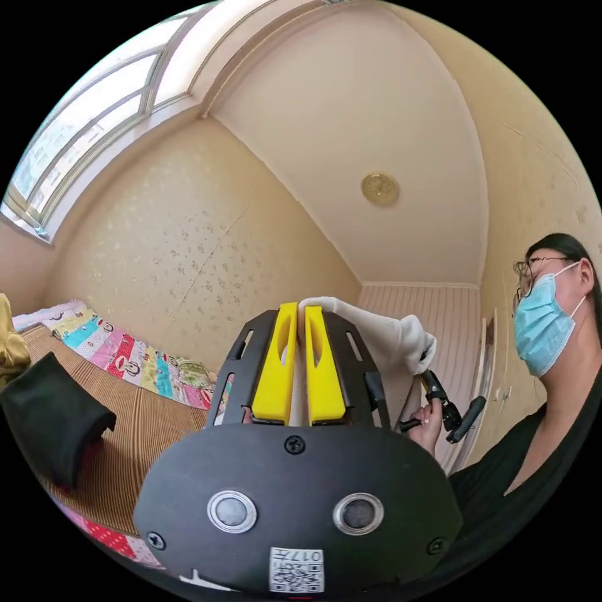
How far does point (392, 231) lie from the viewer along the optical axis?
2487mm

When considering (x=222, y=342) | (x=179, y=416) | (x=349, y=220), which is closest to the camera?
(x=179, y=416)

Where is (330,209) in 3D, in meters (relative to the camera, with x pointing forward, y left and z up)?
(2.669, -0.466, 1.635)

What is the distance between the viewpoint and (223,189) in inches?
69.77

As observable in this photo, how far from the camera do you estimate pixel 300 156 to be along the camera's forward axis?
2.016m

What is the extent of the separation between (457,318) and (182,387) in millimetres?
3849

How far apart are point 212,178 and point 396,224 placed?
266.8cm

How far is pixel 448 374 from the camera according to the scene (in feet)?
6.871

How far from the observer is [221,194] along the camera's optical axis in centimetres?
176.1

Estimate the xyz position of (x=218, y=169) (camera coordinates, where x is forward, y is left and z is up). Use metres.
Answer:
(1.676, 1.061, 1.733)

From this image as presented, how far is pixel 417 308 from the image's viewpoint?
9.639 feet

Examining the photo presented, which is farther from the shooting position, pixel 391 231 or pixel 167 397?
pixel 391 231

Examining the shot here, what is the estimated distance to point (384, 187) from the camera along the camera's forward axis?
198.2 cm

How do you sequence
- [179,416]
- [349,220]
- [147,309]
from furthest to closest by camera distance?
[349,220], [147,309], [179,416]

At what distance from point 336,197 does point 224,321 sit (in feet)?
7.909

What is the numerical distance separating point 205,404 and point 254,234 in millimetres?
1972

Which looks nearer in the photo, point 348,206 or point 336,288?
point 348,206

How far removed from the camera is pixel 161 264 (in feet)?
4.593

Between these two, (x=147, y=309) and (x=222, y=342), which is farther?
(x=222, y=342)

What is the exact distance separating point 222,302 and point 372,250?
264.3 cm

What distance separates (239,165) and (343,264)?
263.3 centimetres

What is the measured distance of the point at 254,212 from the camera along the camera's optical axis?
2121mm

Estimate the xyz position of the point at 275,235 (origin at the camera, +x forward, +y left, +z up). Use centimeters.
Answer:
(237.6, 38.6, 101.9)
